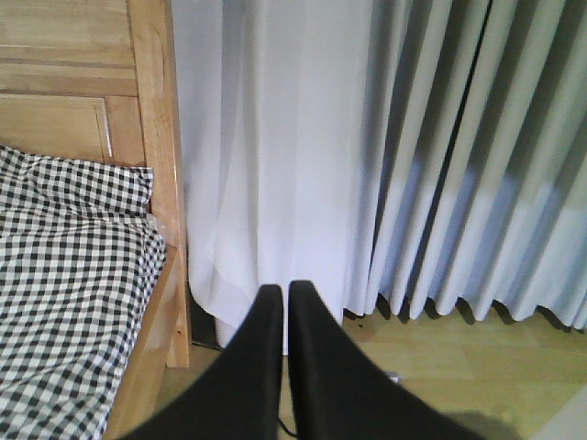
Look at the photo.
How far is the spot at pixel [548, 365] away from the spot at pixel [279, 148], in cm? Best guess: 103.4 cm.
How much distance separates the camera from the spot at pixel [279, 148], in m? Roughly 1.009 m.
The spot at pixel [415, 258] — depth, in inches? It's roughly 53.2 in from the lens.
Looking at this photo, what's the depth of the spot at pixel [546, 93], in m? The camera is 1.127 m from the spot at pixel [546, 93].
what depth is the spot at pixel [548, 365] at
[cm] The camera is 133.5 cm from the spot at pixel [548, 365].
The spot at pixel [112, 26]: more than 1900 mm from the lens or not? no
